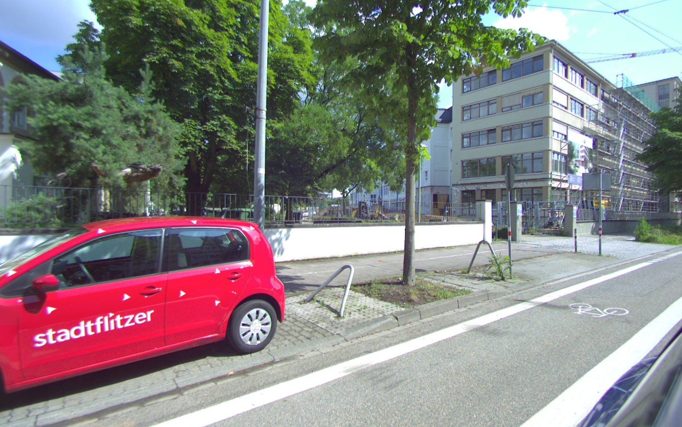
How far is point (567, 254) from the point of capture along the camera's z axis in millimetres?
13010

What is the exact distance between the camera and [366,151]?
20.4 meters

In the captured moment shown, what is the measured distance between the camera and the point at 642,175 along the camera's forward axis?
212 ft

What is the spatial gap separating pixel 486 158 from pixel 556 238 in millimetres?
31828

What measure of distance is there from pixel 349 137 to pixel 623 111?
62.8m

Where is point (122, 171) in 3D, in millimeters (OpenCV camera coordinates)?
(-5683, -1042, 9200)

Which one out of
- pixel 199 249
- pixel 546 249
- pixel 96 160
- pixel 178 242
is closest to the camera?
pixel 178 242

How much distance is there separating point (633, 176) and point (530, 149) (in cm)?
3527

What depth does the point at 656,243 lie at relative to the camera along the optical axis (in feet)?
64.3

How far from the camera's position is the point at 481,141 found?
164 ft

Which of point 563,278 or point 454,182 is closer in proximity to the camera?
point 563,278

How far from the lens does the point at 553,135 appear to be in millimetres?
42559

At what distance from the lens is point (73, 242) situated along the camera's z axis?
121 inches

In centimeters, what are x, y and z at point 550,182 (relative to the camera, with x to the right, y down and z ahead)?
(2469, -349, 4251)

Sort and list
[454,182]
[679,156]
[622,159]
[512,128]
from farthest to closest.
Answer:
[622,159], [454,182], [512,128], [679,156]

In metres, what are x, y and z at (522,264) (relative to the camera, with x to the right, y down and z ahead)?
(5.32, 1.44, 10.61)

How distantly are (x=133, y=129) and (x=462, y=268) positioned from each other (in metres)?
11.4

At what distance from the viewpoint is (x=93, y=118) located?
34.5 feet

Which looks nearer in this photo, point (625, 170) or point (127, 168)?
point (127, 168)

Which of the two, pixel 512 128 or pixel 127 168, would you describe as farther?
pixel 512 128

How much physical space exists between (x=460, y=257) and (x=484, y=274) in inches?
95.5

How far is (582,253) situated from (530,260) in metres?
3.48

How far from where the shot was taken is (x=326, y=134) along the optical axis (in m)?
17.0
